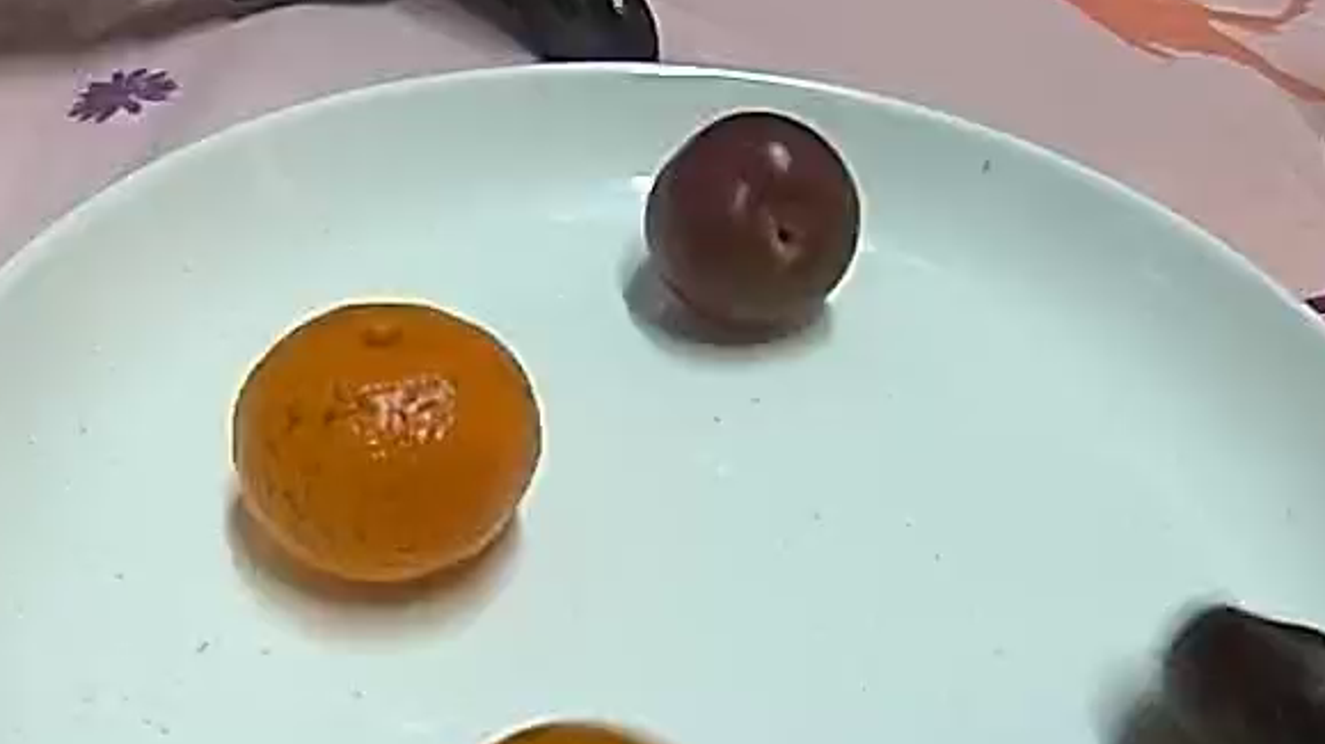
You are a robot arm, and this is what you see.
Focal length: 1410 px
For an observer opposite the camera and looking at it, does the dark brown passion fruit near (1259, 729) appear to the left of the mandarin near (383, 436)?
yes
Sweeping across the image from its left edge, which of the dark red plum or the dark brown passion fruit near (1259, 729) would the gripper draw level with first?
the dark red plum
Which should a helper touch first if told to work through the objects from left to right in this photo, the dark red plum or the mandarin near (383, 436)?
the mandarin
